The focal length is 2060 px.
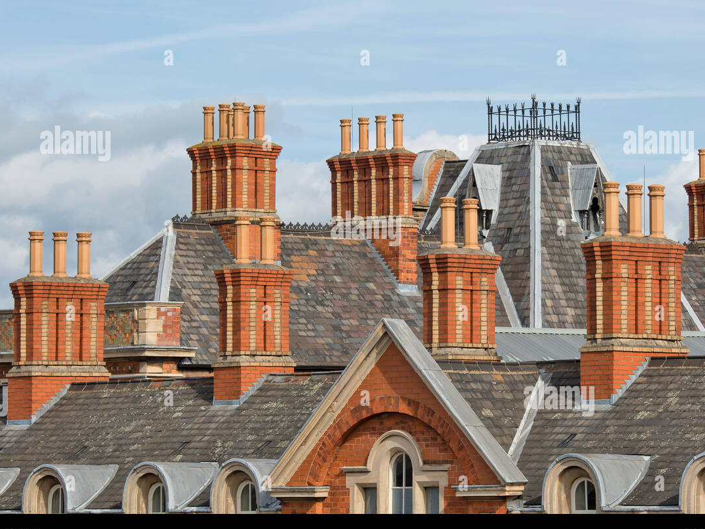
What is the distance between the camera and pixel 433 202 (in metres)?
68.9

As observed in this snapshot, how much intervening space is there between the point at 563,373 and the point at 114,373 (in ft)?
59.8

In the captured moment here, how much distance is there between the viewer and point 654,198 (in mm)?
43269

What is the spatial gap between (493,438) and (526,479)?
3.46ft

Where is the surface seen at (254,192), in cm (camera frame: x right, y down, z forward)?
(-290, -215, 6139)

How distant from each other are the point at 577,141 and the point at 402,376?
2904 centimetres

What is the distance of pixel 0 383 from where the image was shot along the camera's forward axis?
56760mm

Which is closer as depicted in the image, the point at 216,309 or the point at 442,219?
the point at 442,219

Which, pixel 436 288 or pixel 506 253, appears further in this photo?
pixel 506 253

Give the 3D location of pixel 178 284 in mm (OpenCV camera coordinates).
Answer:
(-4955, 568, 58691)

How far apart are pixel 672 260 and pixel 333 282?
1978cm

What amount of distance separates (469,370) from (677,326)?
186 inches

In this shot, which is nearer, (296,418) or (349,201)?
(296,418)

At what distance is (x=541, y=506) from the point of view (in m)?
38.1

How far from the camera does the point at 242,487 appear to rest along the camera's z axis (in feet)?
141

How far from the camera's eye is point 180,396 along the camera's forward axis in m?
49.1

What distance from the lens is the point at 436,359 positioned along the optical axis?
42.3 metres

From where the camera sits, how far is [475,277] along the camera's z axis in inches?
1753

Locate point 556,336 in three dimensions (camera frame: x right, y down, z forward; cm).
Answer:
(549, 193, 5541)

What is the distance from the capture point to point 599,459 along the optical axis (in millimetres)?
37856

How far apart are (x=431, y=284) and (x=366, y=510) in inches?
263
